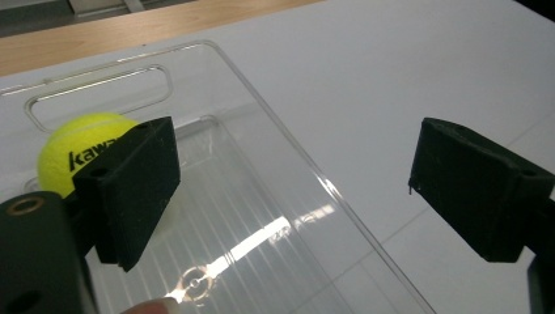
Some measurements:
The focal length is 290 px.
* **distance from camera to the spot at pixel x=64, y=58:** 317 millimeters
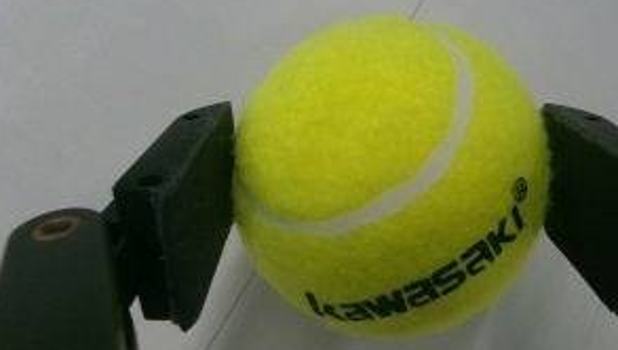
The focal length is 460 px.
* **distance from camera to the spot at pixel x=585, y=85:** 141 millimeters
